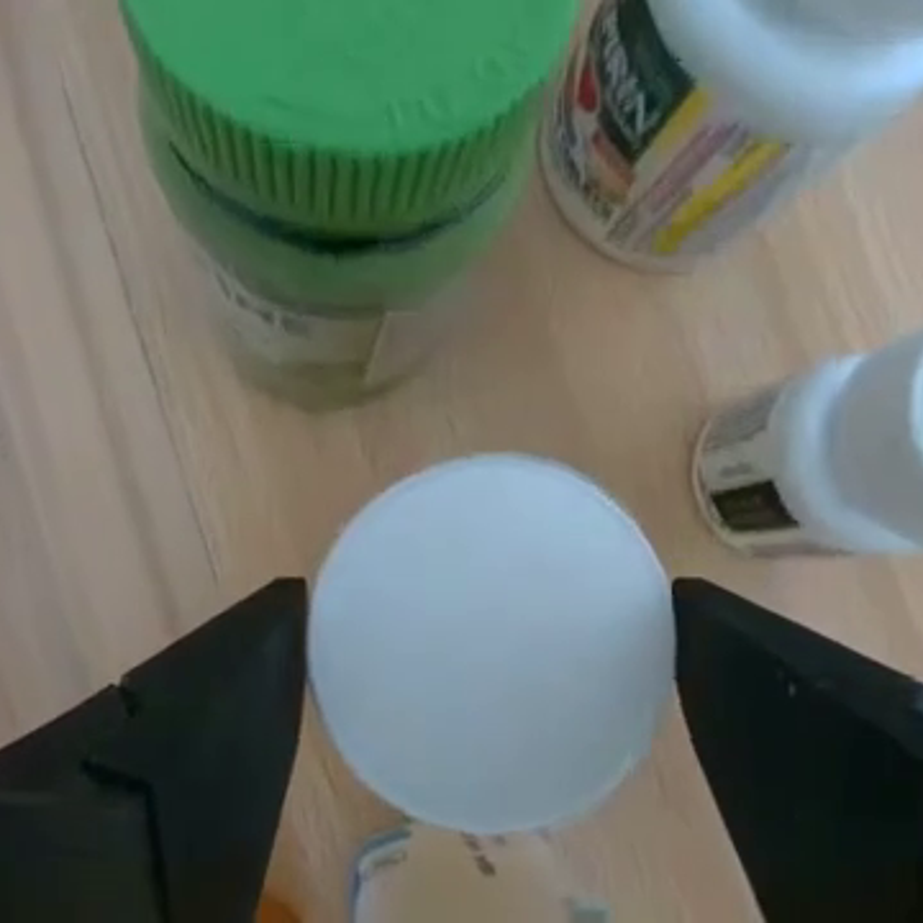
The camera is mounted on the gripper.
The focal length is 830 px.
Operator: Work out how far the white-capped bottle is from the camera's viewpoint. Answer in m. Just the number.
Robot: 0.100
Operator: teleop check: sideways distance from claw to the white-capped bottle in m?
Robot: left 0.002
